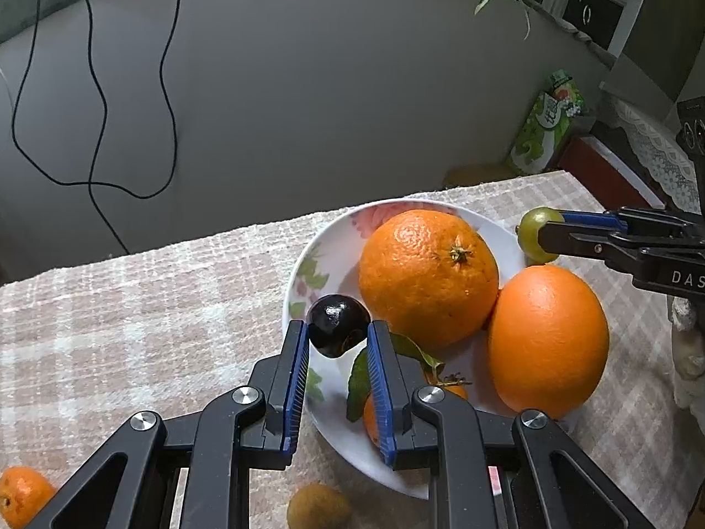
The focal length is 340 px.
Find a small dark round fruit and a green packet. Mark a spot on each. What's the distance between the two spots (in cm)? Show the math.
Small dark round fruit: pixel (337, 331), depth ≈ 12.0 cm
Green packet: pixel (546, 125), depth ≈ 71.1 cm
Difference in the image plane ≈ 62.3 cm
Depth difference = 71.1 − 12.0 = 59.1 cm
Distance = √(difference in the image plane² + depth difference²) = √(62.3² + 59.1²) = 85.9 cm
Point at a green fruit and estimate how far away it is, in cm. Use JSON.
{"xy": [532, 226], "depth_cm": 18.6}
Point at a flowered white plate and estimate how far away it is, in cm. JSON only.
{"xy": [313, 263], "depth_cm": 17.6}
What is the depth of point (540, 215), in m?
0.185
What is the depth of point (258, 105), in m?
0.454
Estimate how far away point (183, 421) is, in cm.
7.1
